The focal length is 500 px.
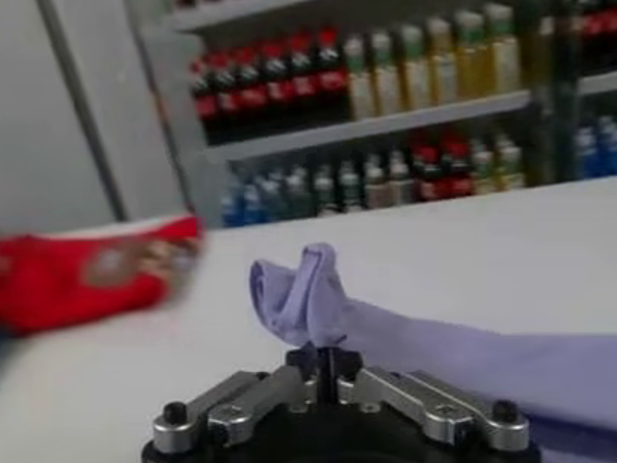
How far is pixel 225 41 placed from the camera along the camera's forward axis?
5.267 feet

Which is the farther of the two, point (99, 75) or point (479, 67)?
point (99, 75)

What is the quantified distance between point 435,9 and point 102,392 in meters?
1.42

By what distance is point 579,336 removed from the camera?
1.086 ft

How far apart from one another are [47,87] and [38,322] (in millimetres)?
1866

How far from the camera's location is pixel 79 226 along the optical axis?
228.7 centimetres

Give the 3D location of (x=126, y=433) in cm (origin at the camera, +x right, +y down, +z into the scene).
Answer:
(-13.0, 14.4, 35.0)

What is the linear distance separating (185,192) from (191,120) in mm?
205

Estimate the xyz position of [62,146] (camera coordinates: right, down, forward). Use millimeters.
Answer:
(-1065, -367, 2126)

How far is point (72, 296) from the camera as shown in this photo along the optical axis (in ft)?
1.68

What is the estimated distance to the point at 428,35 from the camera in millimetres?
1282

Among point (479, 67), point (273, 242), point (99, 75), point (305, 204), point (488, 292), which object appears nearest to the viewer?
point (488, 292)

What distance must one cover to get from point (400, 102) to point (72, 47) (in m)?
1.42

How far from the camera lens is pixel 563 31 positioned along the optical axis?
1117 millimetres

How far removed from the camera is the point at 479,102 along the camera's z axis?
1.27 metres

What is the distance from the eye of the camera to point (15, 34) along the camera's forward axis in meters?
1.95

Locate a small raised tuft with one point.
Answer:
(296,292)

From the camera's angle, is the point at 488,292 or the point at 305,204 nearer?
the point at 488,292
